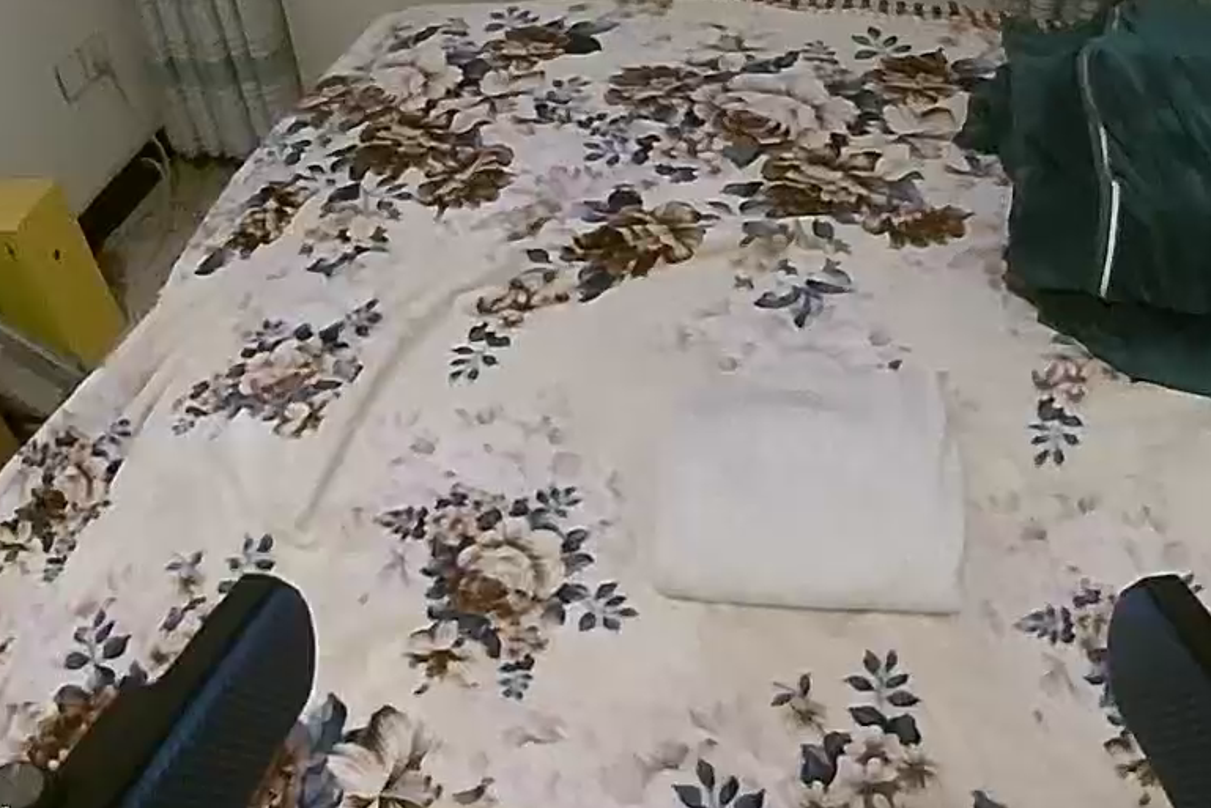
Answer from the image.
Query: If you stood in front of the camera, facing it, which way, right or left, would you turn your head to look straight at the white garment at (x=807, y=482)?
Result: Left.
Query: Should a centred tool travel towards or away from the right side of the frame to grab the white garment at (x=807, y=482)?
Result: Towards.
